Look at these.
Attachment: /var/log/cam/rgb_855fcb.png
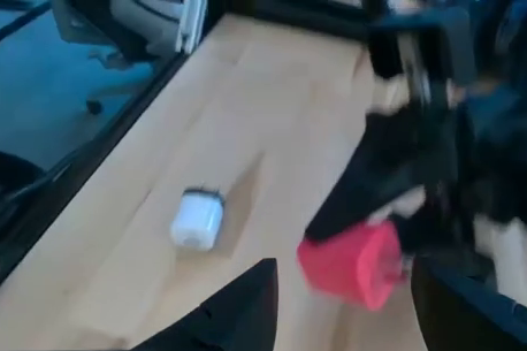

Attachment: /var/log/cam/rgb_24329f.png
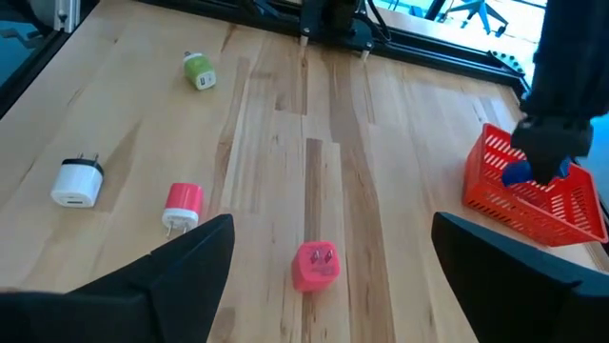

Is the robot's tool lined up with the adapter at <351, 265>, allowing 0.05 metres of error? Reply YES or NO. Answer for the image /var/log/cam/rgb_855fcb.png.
YES
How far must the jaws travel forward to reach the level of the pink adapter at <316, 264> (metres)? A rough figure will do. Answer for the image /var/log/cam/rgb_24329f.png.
Around 0.12 metres
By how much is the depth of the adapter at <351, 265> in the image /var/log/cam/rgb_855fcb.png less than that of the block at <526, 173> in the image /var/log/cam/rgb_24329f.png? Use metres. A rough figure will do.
0.20 metres
